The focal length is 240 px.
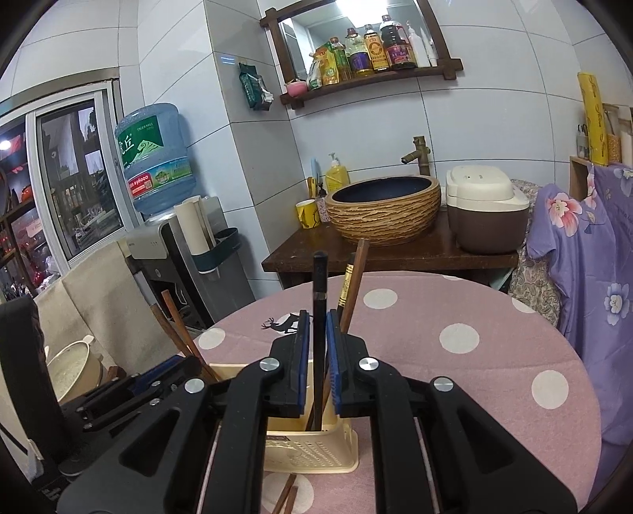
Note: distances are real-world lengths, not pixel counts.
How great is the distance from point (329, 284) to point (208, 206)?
1.772 ft

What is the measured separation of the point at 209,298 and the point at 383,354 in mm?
660

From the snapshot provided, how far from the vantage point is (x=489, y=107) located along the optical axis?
63.7cm

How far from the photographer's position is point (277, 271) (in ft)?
2.621

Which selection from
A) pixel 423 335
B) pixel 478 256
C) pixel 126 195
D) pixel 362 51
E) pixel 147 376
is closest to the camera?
pixel 147 376

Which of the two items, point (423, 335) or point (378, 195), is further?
point (378, 195)

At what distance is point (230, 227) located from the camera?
88.5cm

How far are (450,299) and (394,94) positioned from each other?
80.9cm

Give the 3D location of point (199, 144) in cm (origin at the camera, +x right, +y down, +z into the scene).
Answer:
(-43.3, -40.8, 75.5)

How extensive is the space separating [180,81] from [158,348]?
3.678 feet

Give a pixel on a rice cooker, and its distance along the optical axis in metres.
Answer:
(485, 208), 0.437 metres

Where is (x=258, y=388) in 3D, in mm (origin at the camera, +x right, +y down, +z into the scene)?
(-18, 40, 65)

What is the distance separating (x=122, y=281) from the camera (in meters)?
0.745

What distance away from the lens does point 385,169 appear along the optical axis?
3.109 ft

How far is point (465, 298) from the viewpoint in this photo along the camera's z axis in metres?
0.407

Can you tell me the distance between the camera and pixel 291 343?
95 millimetres

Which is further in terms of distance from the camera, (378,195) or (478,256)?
(378,195)

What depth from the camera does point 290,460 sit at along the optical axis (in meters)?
0.179

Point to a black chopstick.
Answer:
[319,293]
